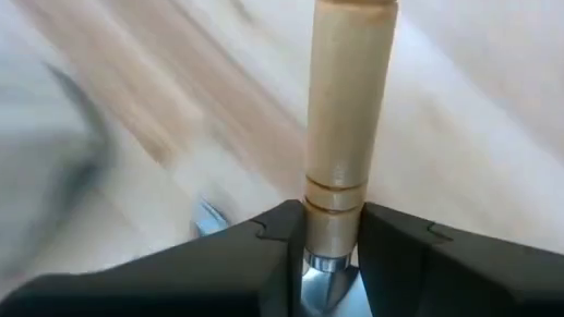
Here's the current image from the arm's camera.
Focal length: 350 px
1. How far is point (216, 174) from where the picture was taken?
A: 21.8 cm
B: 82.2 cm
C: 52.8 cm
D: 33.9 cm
A
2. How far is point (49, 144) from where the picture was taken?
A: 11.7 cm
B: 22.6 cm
B
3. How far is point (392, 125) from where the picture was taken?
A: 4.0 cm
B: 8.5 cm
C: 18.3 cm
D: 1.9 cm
C
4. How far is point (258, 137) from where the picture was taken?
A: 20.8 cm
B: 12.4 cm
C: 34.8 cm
A
